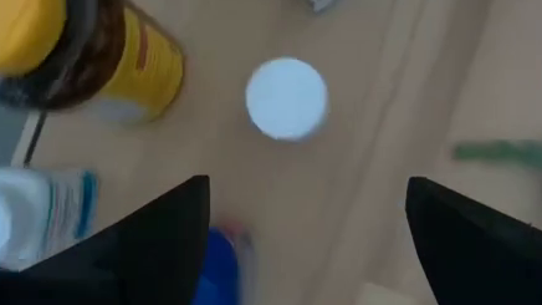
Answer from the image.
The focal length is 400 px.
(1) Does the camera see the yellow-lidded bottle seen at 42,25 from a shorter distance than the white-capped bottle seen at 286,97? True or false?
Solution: True.
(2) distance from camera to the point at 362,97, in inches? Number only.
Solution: 11.7
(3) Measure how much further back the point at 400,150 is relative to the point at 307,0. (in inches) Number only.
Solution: 2.0
